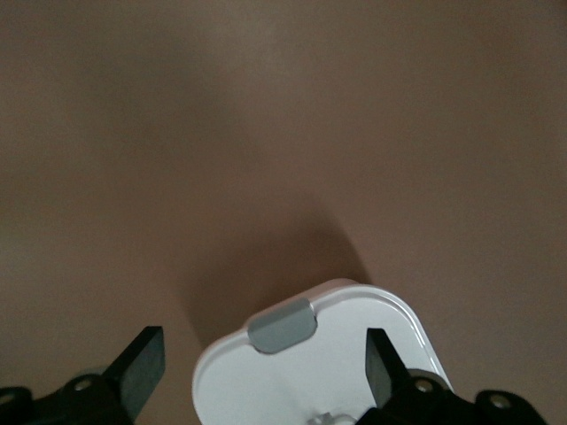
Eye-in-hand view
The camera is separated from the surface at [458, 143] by 44.5 centimetres.
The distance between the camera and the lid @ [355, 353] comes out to 32.1 centimetres.
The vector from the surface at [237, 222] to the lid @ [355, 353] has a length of 23.9 centimetres.
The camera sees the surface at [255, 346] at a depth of 32.0 centimetres.
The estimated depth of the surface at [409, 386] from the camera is 10.5 centimetres.
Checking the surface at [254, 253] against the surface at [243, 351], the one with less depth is the surface at [243, 351].
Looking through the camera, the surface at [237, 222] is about 48.0 centimetres away.
